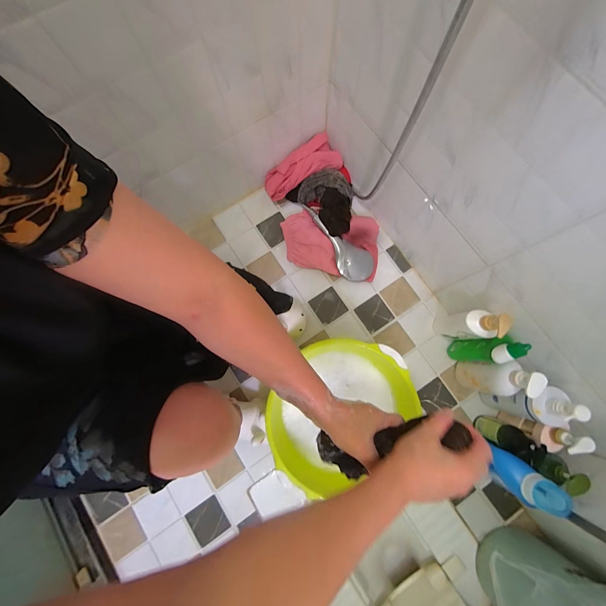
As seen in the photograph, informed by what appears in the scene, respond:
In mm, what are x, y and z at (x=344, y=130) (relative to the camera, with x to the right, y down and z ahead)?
(121, -507, 778)

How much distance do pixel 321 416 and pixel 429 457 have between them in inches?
4.94

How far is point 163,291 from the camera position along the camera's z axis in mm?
238

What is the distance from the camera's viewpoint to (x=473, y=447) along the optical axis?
0.312m

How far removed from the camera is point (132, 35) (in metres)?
0.413

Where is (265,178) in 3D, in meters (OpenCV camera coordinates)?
(-0.119, -0.400, 0.849)

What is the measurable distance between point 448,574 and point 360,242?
3.121 feet

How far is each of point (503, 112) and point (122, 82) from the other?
2.025ft

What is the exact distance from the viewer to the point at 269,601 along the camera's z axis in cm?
18.9

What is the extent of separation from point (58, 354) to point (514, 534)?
3.490 ft

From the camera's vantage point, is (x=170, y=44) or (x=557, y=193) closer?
(x=557, y=193)

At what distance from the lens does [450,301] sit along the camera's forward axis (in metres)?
0.758

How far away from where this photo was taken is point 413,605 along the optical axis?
0.704 metres

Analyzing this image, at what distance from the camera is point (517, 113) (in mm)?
372

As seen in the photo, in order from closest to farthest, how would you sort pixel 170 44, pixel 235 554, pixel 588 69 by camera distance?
pixel 235 554 → pixel 588 69 → pixel 170 44

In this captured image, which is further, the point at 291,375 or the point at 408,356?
the point at 408,356

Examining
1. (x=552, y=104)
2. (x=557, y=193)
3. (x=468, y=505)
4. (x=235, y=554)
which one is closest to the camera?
(x=235, y=554)

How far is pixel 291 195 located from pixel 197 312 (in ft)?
2.279

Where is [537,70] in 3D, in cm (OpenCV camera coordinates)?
(29.3, -29.1, 33.2)

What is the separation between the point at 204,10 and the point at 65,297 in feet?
1.761

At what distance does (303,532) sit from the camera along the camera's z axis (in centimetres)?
23.6

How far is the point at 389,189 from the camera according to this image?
725mm

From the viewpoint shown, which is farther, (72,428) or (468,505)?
(468,505)
